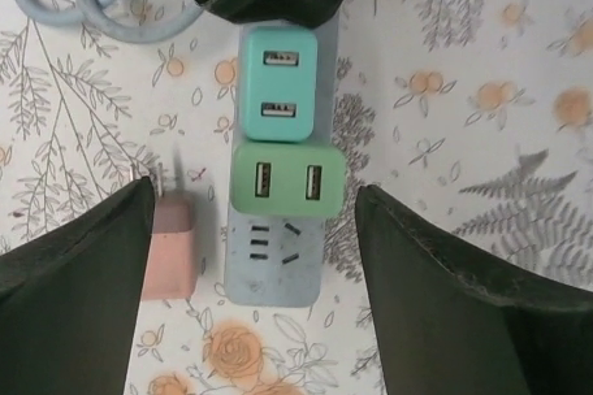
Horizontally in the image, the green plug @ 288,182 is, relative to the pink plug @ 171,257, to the right.
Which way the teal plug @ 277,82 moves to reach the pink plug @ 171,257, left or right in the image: left.
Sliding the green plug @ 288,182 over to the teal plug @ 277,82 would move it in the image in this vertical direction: up.
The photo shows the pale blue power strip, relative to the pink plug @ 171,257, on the right.
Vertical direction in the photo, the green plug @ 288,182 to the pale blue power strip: down.
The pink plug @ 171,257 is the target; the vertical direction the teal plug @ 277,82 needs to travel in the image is down.
